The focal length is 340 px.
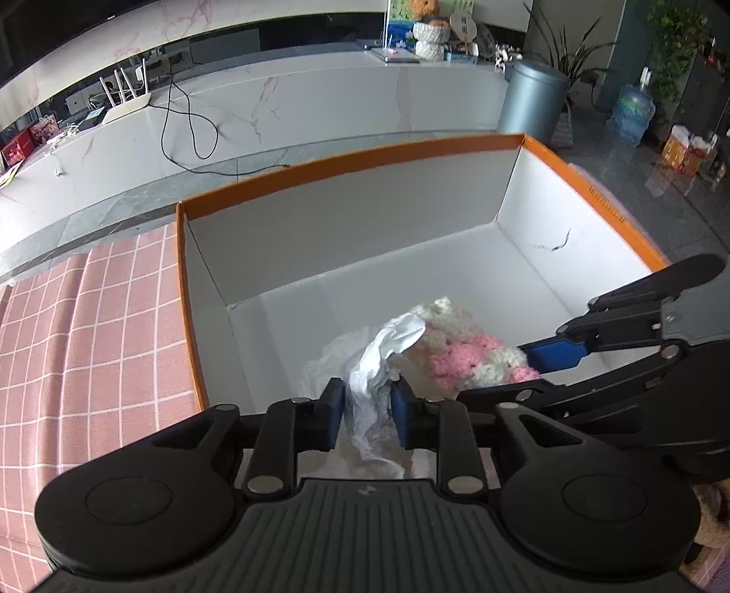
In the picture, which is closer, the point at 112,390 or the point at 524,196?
the point at 112,390

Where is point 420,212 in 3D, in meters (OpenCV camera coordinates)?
(0.047, -0.080, 0.286)

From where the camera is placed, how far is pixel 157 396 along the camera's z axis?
0.744 feet

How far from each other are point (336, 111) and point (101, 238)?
3.172ft

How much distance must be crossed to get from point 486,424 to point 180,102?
4.079 ft

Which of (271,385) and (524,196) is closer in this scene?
(271,385)

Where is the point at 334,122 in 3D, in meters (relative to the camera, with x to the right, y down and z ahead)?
(-0.121, -0.679, 1.140)

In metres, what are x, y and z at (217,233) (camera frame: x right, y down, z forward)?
(-0.101, -0.049, 0.213)

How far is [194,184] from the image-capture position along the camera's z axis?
1.049 m

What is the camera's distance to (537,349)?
15.7cm

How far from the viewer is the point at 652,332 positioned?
11.5 cm

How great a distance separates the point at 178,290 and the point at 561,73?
58.10 inches

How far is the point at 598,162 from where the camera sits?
1.320 metres

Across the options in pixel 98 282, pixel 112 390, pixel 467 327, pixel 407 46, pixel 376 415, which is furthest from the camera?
pixel 407 46

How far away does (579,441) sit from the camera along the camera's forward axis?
0.217ft

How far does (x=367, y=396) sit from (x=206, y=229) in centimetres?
15.9

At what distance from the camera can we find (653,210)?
115.3 centimetres

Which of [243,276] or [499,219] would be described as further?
[499,219]

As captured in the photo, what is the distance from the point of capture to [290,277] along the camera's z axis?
27.8 cm

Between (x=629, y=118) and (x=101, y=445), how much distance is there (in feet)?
8.558

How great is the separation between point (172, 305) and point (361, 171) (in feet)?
0.663

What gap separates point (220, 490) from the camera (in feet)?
0.180

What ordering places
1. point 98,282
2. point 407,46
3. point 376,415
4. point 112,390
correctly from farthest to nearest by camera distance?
1. point 407,46
2. point 98,282
3. point 112,390
4. point 376,415
